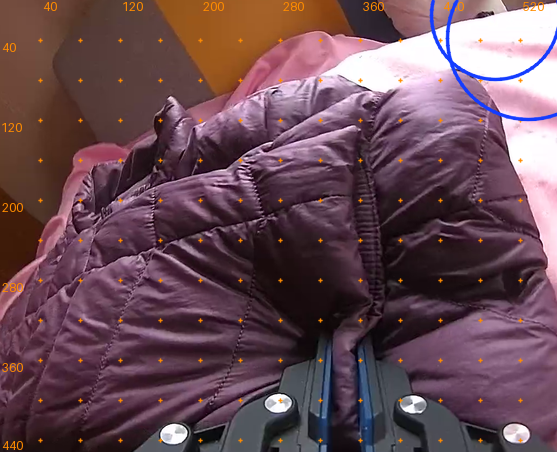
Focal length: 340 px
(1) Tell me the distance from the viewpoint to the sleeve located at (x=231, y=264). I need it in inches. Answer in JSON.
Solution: {"estimate_in": 5.1}
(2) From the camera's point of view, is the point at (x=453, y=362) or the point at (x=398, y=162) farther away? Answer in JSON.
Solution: {"estimate": "point at (x=398, y=162)"}
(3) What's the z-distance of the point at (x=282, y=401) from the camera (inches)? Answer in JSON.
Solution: {"estimate_in": 3.0}
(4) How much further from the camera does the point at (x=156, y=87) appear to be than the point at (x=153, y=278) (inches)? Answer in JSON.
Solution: {"estimate_in": 27.0}
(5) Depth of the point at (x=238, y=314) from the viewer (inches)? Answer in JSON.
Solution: {"estimate_in": 4.8}
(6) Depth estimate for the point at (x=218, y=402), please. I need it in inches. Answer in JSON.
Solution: {"estimate_in": 4.2}
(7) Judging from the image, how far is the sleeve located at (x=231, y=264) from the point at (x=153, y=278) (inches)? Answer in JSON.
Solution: {"estimate_in": 1.6}
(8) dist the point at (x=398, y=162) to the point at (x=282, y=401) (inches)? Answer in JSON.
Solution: {"estimate_in": 3.6}
